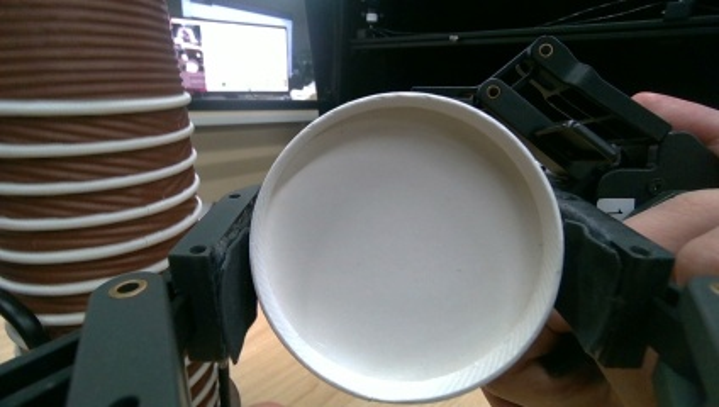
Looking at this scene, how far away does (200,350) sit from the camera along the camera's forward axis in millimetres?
78

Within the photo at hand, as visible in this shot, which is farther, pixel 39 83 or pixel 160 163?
pixel 160 163

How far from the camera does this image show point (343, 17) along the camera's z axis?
154.1 centimetres

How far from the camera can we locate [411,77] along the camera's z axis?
4.970 ft

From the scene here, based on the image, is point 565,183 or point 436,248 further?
point 565,183

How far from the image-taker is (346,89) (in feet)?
5.277

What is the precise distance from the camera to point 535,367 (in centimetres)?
13.4

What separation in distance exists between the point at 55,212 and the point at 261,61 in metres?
2.167

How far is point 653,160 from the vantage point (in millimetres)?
126

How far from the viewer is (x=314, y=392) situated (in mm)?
267

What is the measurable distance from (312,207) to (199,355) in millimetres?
41

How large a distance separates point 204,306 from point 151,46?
0.120 meters

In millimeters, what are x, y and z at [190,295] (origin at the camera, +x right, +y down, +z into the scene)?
(-34, 19, 74)

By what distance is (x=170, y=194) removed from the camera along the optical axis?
0.522ft

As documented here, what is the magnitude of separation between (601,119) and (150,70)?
0.563 feet

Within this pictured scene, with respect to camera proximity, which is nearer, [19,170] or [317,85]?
[19,170]

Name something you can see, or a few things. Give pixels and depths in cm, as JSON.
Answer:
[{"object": "monitor", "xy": [233, 55], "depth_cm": 195.4}]

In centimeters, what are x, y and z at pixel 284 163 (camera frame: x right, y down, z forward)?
(-1.8, -1.0, 8.8)
